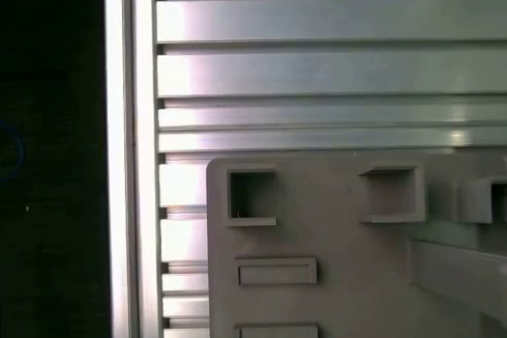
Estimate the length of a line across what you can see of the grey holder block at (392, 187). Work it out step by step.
Actual size ≈ 4.0 cm
Opposite edges: (392, 161), (394, 222)
Size in pixels = √((394 - 392)² + (222 - 161)²) = 61 px
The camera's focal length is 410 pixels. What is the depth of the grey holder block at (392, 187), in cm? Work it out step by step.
Distance = focal length × actual size / size in pixels = 410 × 4.0 / 61 = 26.9 cm
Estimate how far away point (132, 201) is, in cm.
29.9
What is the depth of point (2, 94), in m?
1.133
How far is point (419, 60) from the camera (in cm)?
30.2
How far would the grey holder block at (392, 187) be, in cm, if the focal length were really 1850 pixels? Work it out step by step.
Distance = focal length × actual size / size in pixels = 1850 × 4.0 / 61 = 121.3 cm
